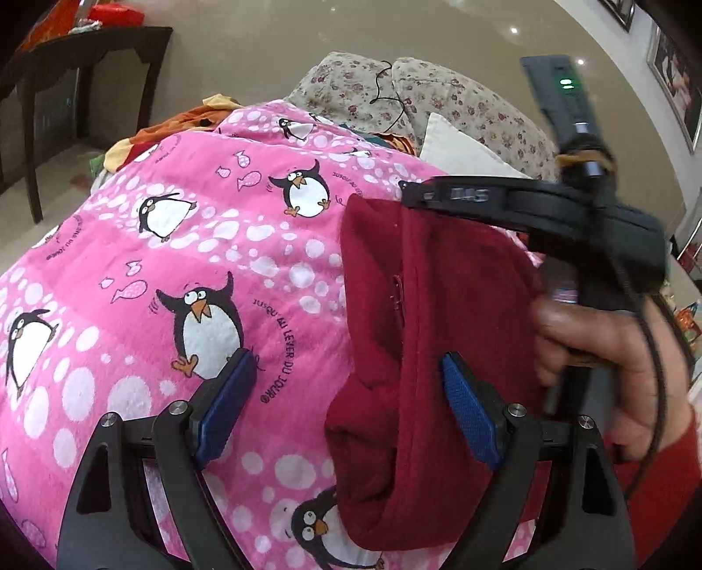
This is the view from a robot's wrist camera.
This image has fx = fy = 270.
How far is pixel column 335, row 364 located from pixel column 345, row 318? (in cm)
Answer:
3.4 centimetres
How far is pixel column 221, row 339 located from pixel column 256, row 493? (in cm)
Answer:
6.8 centimetres
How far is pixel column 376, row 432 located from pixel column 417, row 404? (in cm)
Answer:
2.2 centimetres
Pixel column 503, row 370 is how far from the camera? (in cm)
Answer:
13.3 centimetres
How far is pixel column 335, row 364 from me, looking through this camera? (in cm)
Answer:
13.5 centimetres
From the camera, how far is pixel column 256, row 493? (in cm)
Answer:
7.9 centimetres
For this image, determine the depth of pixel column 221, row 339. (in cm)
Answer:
10.9 centimetres
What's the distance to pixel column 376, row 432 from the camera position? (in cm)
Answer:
10.5 centimetres
